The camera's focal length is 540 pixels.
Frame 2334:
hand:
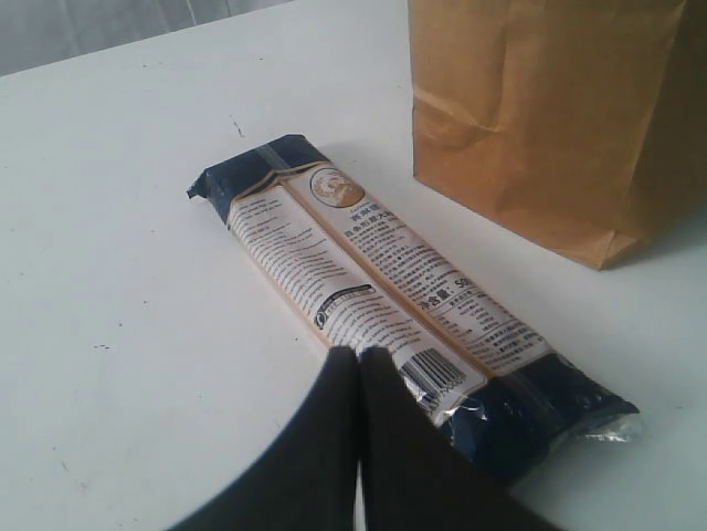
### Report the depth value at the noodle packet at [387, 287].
~10.7 in

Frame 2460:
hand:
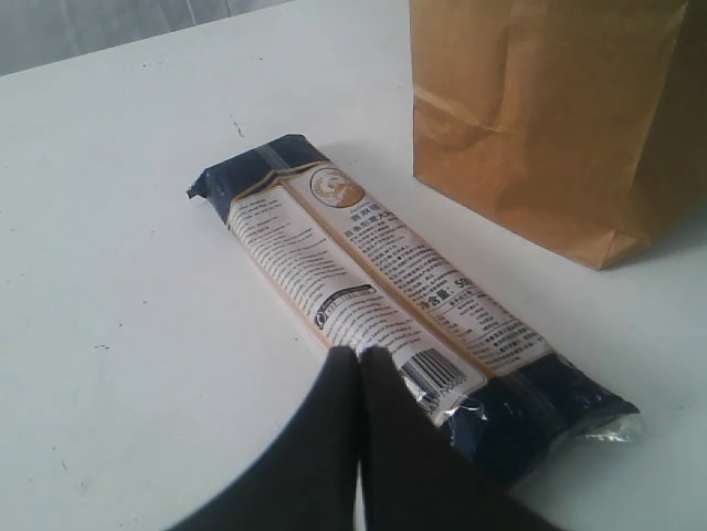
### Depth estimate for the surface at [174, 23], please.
~26.9 in

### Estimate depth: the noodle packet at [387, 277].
~10.9 in

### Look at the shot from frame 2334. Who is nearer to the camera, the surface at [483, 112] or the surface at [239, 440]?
The surface at [239, 440]

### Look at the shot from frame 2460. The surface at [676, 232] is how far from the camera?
~12.4 in

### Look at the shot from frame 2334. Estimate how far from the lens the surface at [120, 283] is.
~13.3 in

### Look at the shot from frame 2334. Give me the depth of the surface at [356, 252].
~11.6 in

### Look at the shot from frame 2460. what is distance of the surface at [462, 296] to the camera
~10.4 in

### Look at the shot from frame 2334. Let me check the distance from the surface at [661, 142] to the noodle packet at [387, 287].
~5.6 in

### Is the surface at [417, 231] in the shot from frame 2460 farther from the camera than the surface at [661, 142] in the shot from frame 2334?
Yes

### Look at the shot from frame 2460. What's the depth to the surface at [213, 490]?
~9.1 in

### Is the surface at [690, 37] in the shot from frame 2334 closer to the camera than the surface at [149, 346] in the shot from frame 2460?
Yes

